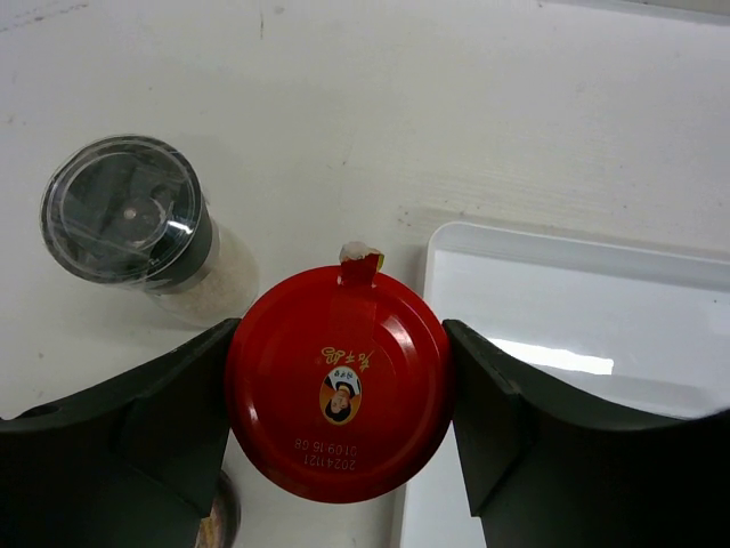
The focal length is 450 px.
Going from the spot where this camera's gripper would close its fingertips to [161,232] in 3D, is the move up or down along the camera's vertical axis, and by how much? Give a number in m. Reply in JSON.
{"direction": "up", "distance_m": 0.035}

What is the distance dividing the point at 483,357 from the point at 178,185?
0.439ft

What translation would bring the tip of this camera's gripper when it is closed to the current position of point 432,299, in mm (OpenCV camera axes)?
(56, -4, 148)

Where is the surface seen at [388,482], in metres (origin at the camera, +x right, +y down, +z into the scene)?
(0.008, 0.054, 0.117)

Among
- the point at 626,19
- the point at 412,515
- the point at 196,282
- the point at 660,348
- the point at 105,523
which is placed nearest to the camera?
the point at 105,523

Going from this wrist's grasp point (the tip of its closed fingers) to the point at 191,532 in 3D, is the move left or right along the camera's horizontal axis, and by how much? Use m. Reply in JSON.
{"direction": "left", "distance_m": 0.035}

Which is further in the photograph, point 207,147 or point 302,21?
point 302,21

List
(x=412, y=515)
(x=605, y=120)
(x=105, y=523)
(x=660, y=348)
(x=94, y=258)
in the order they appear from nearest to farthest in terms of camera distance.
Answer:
(x=105, y=523) → (x=94, y=258) → (x=412, y=515) → (x=660, y=348) → (x=605, y=120)

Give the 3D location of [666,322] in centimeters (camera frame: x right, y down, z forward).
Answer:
(21.1, 2.9, 29.9)

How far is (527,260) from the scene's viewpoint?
0.30 m

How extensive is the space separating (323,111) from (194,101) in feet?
0.32

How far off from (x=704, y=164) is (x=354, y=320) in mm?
349

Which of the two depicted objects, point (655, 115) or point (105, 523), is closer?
point (105, 523)

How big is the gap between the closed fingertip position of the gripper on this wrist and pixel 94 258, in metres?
0.10

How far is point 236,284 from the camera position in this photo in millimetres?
262

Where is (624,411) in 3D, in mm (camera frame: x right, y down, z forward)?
(44, 22, 73)

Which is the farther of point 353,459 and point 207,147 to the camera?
point 207,147

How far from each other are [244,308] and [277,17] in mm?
237

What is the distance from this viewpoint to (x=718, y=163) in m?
0.33

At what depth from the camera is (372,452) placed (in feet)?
0.38

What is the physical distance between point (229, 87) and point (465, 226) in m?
0.21

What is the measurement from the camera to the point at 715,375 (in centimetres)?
29.2

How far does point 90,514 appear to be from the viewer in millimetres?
68

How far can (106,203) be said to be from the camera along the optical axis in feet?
0.56

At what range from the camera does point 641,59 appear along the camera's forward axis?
0.35 metres

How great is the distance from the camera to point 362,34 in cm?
35.0

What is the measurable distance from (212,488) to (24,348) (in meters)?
0.24
